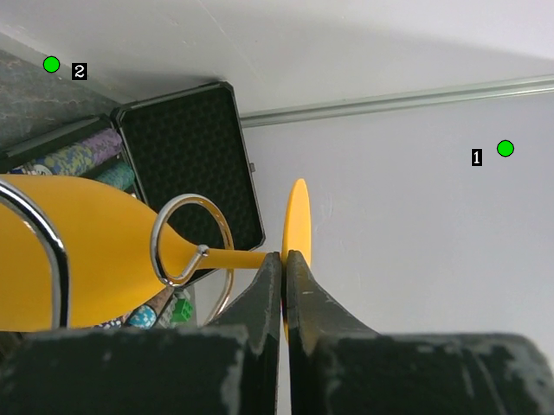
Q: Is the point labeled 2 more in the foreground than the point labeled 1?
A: yes
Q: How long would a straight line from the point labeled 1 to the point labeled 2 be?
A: 82.7 centimeters
